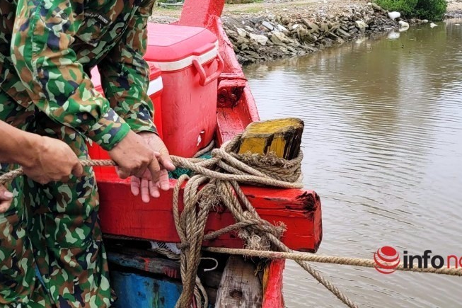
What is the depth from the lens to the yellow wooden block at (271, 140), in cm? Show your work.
Edge pixels: (240, 138), (301, 138)
Actual span across the view ≈ 22.3 cm
Span in pixels = 301 - 240 = 61 px
Focal length ≈ 620 px
Distance from the camera = focal length * actual span / span in pixels = 620 * 22.3 / 61 = 226.7 cm
